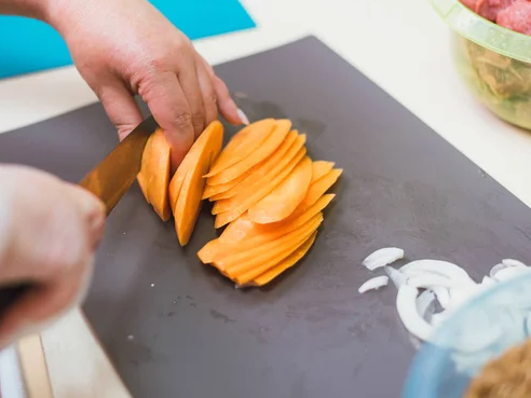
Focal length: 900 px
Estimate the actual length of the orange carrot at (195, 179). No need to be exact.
~106 millimeters.
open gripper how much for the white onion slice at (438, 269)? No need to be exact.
~10 millimeters.
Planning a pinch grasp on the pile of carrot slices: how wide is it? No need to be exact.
~132 millimeters.
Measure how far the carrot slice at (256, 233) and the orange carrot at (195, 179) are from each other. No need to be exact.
~67 millimeters.
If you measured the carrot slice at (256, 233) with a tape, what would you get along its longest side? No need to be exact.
~118 millimeters.
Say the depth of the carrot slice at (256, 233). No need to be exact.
~726 millimeters.
